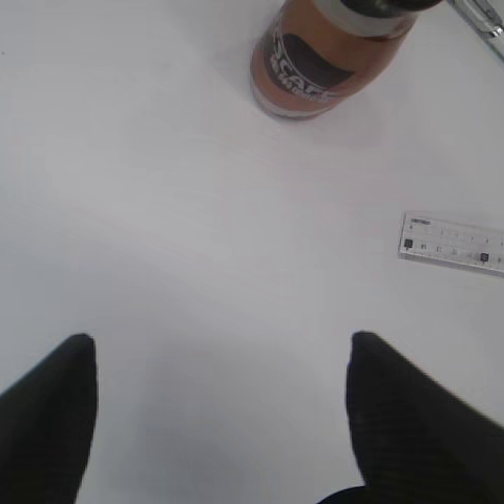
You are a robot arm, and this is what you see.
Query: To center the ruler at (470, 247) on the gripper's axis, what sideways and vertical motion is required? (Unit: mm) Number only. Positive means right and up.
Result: (+161, -54)
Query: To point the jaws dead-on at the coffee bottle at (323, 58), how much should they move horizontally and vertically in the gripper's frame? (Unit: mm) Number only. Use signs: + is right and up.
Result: (+45, +63)
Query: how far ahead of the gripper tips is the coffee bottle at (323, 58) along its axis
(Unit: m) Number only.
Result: 0.137
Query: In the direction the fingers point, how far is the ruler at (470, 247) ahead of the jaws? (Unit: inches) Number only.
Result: 8.2
